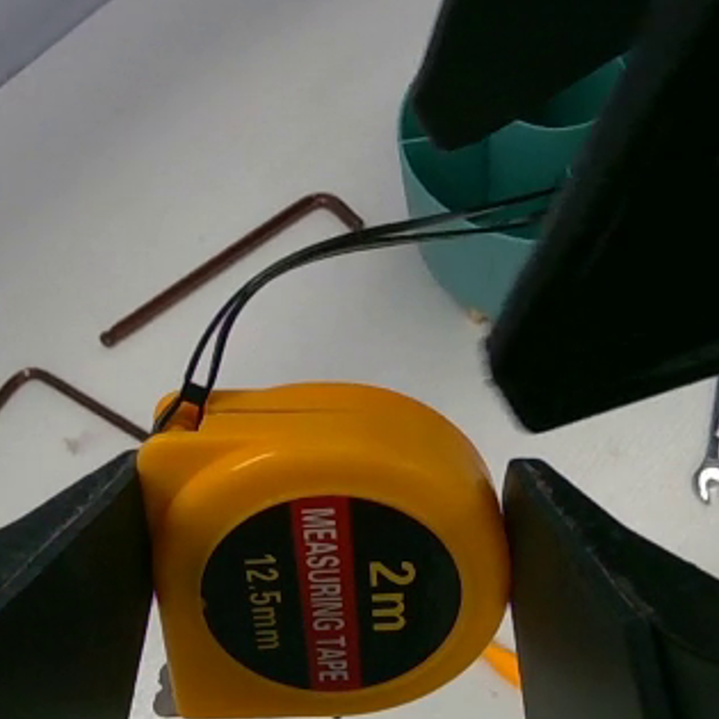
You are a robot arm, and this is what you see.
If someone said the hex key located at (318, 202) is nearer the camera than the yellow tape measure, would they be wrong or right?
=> wrong
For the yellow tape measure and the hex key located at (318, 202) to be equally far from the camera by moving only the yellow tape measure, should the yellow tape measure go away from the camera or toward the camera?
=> away from the camera
